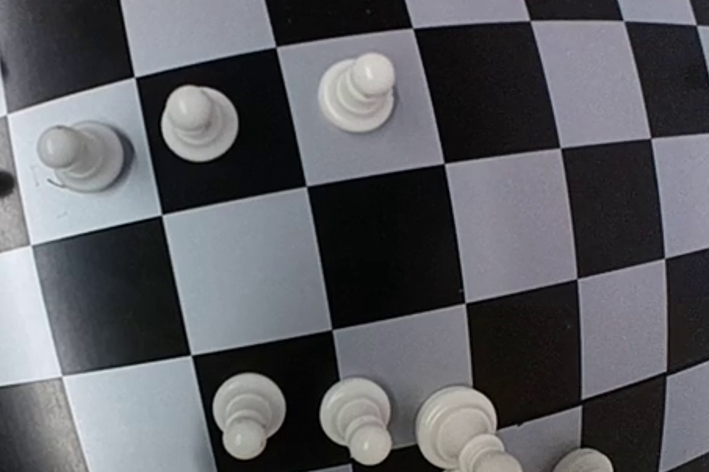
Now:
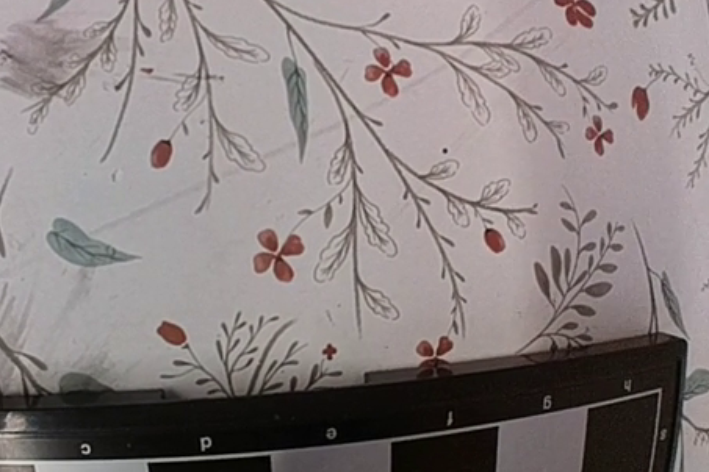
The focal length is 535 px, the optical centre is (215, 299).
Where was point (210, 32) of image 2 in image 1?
out of view
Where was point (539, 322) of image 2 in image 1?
out of view
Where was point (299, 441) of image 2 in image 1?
out of view
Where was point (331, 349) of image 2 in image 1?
out of view
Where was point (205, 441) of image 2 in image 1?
out of view
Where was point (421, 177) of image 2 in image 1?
out of view
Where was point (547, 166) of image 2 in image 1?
out of view
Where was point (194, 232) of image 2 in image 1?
out of view
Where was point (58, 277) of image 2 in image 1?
out of view
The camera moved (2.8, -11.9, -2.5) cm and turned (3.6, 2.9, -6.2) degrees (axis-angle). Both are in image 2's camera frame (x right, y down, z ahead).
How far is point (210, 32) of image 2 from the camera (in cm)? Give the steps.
Match in image 1: out of view, so can't triangulate
Depth ≈ 13.8 cm
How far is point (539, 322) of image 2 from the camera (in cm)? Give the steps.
Match in image 1: out of view, so can't triangulate
Depth ≈ 14.2 cm
